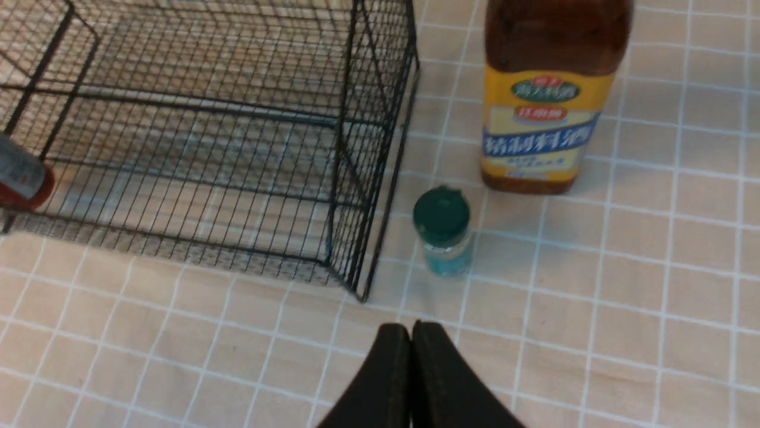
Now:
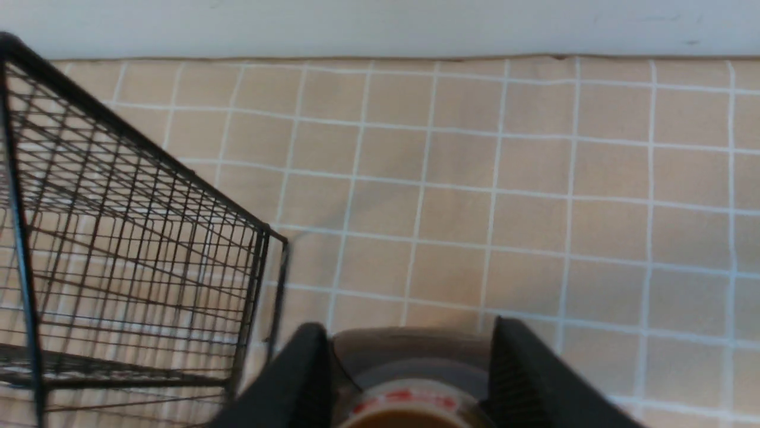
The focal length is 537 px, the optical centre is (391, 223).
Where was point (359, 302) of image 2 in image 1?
[469, 106]
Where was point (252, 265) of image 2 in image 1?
[393, 81]
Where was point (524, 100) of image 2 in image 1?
out of view
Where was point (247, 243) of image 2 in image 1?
[391, 67]
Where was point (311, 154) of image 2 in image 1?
[439, 15]
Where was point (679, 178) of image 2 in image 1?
[706, 33]
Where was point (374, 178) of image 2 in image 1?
hidden
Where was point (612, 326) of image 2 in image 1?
[654, 122]
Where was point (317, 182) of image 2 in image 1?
[442, 32]
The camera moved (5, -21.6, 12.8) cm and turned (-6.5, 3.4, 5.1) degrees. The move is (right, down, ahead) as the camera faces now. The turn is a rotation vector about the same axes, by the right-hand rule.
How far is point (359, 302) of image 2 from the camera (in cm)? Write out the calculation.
Same point in image 1: (469, 106)
Lens distortion: small
Without the rotation = (469, 106) rotated by (6.5, -3.4, -5.1) degrees = (425, 36)
Shift in y = 36 - 302 = -266 px
Pixels from centre = 36 - 223 = -187 px
Depth = (focal length * move down - pixels from centre * move ahead) / shift = (537 * (-21.6) - (-187) * 12.8) / (-266) = (-11599.2 - (-2393.6)) / (-266) = -9205.6 / (-266) = 34.6 cm
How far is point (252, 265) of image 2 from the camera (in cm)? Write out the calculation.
Same point in image 1: (393, 81)
Lens distortion: small
Without the rotation = (393, 81) rotated by (6.5, -3.4, -5.1) degrees = (345, 15)
Shift in y = 15 - 265 = -250 px
Pixels from centre = 15 - 223 = -208 px
Depth = (focal length * move down - pixels from centre * move ahead) / shift = (537 * (-21.6) - (-208) * 12.8) / (-250) = (-11599.2 - (-2662.4)) / (-250) = -8936.8 / (-250) = 35.7 cm
